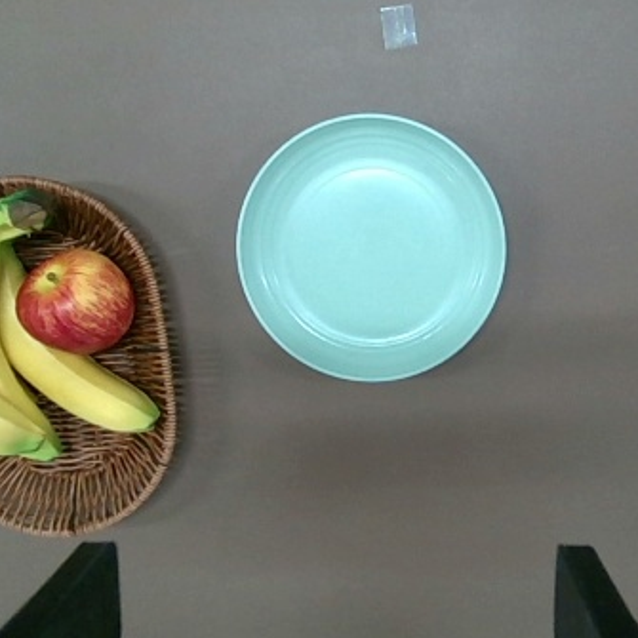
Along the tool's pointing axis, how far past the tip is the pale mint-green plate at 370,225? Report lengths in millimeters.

403 mm

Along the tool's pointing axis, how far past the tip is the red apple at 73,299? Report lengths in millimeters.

358 mm

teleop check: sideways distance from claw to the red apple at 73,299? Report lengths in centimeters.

21.2 cm to the left

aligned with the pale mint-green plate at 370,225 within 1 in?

No

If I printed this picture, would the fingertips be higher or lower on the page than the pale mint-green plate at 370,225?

Lower

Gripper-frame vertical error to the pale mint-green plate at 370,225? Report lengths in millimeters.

69 mm up

